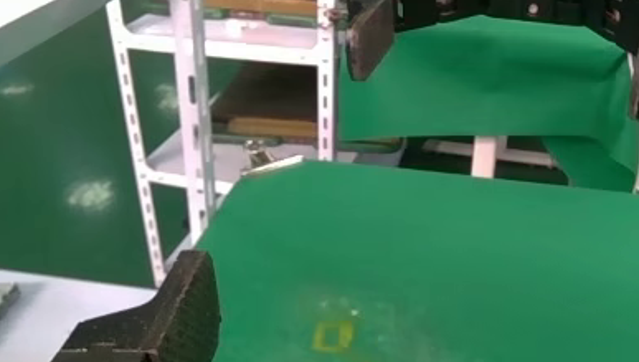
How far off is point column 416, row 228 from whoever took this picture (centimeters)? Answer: 73.1
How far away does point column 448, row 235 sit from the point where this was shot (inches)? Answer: 28.4
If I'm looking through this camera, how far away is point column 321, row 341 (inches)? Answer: 23.3
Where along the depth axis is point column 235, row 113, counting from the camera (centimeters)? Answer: 206.0
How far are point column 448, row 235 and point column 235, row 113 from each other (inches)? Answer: 55.4
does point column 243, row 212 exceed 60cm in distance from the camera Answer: yes
